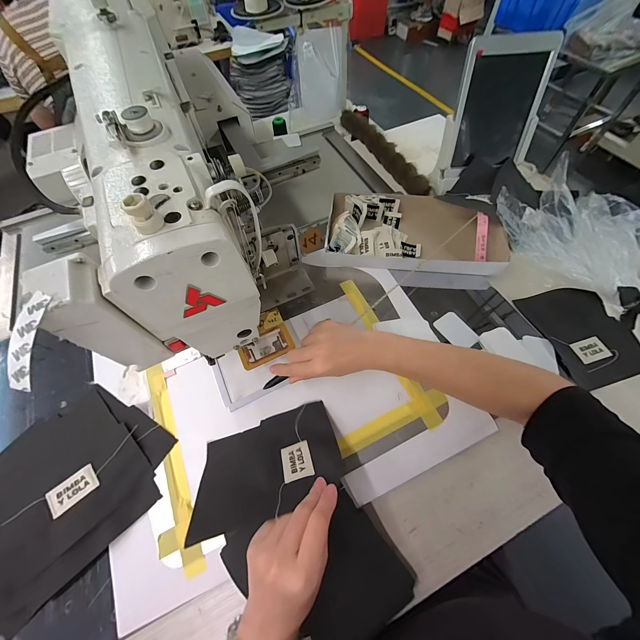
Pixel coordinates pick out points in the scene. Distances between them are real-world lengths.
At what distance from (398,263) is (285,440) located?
34.2 centimetres

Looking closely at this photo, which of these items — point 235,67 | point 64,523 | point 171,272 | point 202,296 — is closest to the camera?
point 171,272

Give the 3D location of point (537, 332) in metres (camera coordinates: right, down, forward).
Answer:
(0.343, 0.019, 0.436)

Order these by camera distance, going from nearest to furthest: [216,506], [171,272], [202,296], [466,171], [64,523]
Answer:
[171,272]
[202,296]
[216,506]
[64,523]
[466,171]

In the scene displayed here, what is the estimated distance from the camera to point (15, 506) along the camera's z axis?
0.33 m

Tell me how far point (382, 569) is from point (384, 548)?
0.02 metres

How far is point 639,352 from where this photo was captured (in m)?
0.43

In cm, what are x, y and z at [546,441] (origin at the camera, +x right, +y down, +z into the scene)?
(21.7, 11.7, 26.6)

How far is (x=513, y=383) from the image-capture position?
1.000 feet

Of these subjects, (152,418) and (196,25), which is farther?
(196,25)

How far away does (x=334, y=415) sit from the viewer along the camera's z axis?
38.4cm

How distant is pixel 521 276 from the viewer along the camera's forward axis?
19.42 inches

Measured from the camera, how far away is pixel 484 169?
53.6 centimetres

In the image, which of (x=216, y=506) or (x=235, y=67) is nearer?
(x=216, y=506)

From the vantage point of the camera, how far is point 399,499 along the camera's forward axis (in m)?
0.35

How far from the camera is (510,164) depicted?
54.1 centimetres

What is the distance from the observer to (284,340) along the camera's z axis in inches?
16.61

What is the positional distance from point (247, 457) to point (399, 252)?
0.40 metres

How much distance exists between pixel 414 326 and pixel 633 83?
2.37 metres

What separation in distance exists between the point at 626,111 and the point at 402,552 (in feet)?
9.02

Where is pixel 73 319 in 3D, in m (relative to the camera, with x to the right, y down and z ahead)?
(-0.186, -0.001, 0.208)

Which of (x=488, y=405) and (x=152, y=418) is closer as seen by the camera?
(x=488, y=405)

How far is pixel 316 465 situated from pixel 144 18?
2.404 feet
